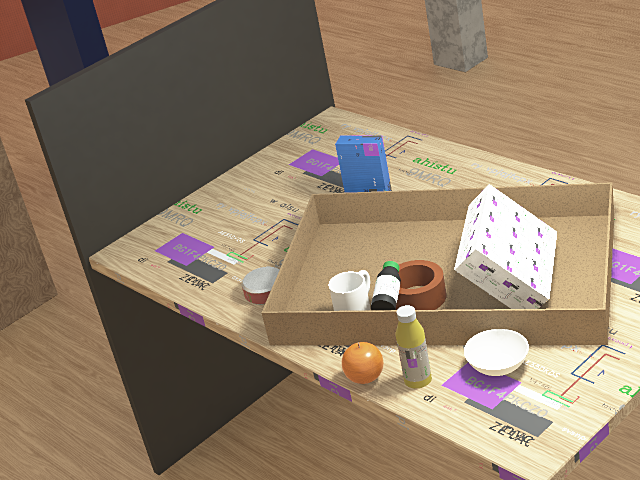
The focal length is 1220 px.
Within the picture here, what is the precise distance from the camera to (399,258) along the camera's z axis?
7.788ft

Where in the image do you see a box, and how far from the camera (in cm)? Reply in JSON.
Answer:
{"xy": [363, 163], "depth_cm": 245.9}

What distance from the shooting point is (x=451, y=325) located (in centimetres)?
210.0

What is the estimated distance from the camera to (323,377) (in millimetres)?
2119

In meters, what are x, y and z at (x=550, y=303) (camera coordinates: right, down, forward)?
(0.410, 0.113, 2.168)

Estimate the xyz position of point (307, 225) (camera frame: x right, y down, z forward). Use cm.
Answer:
(-2.5, -2.9, 244.9)

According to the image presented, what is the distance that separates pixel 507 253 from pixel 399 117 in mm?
2165

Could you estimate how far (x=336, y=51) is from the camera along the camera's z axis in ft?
15.767

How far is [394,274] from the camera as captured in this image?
7.150ft

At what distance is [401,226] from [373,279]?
18.4 cm

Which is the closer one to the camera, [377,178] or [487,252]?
[487,252]

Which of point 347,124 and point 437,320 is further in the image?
point 347,124

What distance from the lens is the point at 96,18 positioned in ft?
12.754

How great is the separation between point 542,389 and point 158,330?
1.090 m

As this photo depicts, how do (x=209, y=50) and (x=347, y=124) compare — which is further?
(x=347, y=124)

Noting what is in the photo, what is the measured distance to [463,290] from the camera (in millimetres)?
2248

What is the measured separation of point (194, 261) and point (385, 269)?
49.1 centimetres

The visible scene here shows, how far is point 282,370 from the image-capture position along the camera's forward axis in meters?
3.133
